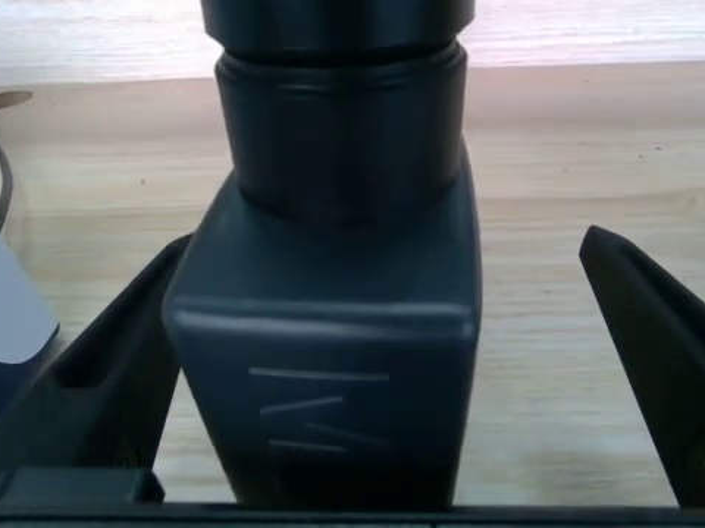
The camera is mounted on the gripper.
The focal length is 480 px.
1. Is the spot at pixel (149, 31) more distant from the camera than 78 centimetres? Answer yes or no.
no
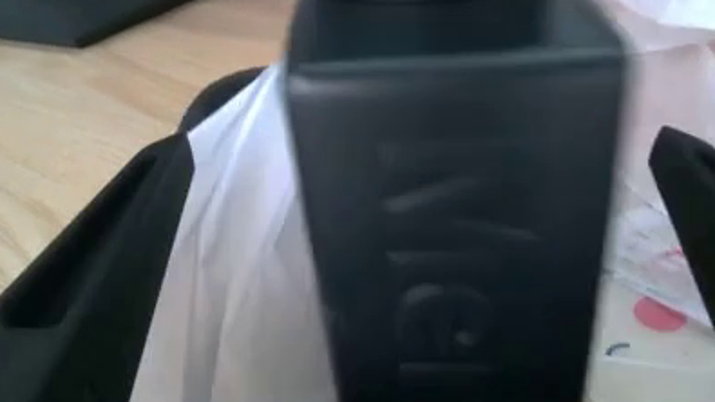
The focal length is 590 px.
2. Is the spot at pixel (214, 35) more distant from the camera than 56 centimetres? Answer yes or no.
no
